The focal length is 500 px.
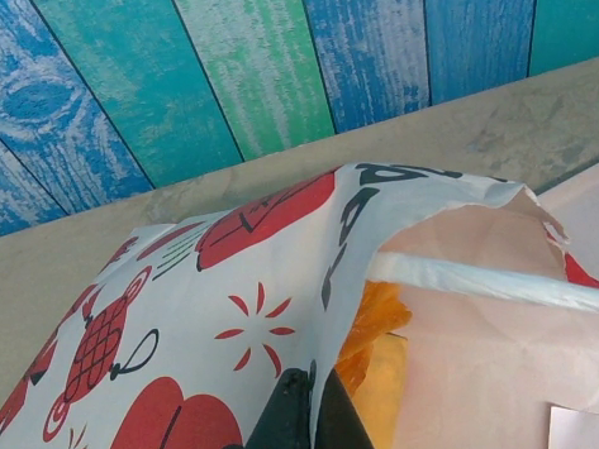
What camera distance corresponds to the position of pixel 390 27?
1.346ft

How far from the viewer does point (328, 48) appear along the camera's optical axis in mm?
417

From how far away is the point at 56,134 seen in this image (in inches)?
17.24

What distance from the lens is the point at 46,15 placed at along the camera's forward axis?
1.193 ft

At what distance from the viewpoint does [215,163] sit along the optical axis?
487 millimetres

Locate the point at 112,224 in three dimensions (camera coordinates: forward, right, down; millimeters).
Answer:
(462, -174, 0)

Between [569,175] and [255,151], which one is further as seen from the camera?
[255,151]

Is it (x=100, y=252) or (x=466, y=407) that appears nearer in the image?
(x=466, y=407)

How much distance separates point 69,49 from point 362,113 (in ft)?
0.84

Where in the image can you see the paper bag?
(191, 337)

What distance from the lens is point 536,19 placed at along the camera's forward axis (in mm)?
423

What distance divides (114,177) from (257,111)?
15.5 cm

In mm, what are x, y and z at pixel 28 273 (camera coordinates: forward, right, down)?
(449, -246, 45)

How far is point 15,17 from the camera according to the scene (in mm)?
361

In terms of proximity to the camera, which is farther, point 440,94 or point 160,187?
point 160,187

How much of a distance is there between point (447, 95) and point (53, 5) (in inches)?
13.38

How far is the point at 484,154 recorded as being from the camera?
0.40 m

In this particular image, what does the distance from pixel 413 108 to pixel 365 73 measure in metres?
0.07
